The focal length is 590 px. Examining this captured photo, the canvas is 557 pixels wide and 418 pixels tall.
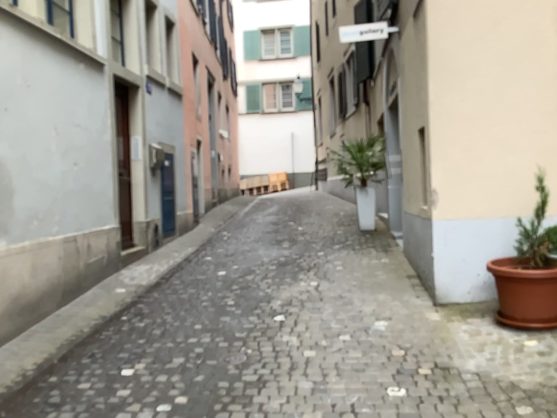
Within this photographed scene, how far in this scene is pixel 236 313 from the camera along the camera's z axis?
499cm

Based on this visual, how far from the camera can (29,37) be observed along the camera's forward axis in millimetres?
4718

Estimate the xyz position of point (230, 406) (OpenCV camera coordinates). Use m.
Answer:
(-0.26, 1.07, 3.24)

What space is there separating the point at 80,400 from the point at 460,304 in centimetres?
300

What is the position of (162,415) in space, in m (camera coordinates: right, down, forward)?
(-0.61, 1.09, 3.15)

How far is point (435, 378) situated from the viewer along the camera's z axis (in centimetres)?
351

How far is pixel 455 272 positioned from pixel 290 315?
1.36 metres

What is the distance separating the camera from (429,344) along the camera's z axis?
13.4ft

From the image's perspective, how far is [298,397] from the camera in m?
3.33

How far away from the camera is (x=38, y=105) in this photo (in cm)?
488

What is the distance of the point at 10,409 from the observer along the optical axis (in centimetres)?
326

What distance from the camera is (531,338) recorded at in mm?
4043

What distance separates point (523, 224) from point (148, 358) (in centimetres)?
291

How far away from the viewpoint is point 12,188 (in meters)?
4.45

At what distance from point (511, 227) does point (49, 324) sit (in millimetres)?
3792

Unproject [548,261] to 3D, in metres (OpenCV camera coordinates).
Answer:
(1.94, 0.38, 4.33)
